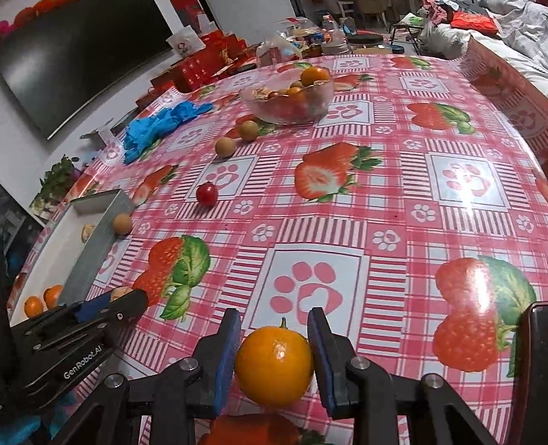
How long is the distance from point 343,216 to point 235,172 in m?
0.140

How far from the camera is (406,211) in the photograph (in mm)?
176

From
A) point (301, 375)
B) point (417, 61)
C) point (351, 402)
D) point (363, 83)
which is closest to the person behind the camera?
point (351, 402)

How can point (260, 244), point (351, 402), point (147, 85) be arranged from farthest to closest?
point (147, 85) > point (260, 244) > point (351, 402)

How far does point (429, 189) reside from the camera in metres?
0.183

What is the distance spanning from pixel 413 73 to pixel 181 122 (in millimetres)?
461

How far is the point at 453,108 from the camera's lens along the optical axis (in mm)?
251

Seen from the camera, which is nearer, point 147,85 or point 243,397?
point 243,397

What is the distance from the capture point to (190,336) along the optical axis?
0.536 ft

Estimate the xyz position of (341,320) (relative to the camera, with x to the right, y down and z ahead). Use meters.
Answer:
(0.041, 0.058, 0.140)

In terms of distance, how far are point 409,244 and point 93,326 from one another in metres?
0.223

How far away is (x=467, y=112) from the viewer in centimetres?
23.9

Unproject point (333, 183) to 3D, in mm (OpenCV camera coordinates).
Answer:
(52, -35, 217)

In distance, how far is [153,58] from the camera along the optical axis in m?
2.055

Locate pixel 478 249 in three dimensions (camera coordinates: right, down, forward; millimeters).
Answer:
(144, 14, 136)

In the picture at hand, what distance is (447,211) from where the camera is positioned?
16.5 cm

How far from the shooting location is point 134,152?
471mm

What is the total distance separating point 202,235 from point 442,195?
8.46 inches

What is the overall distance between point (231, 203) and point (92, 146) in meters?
2.082

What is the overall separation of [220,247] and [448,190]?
20.2 centimetres

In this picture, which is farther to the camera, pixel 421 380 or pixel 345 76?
pixel 345 76

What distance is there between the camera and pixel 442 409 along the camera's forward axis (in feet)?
0.144

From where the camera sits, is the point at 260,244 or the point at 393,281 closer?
the point at 393,281
